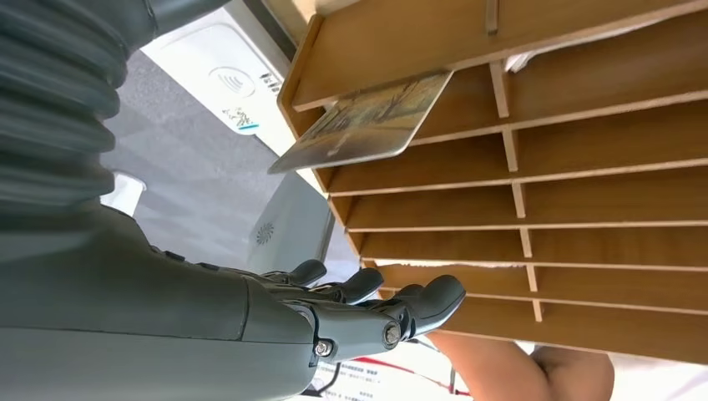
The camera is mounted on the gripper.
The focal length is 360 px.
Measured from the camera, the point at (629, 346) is 17.9cm away.
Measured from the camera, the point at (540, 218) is 15.4cm away.
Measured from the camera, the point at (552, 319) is 20.2cm away.
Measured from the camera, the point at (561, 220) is 15.0cm away.
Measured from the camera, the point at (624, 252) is 15.4cm away.
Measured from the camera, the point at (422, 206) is 18.9cm away.
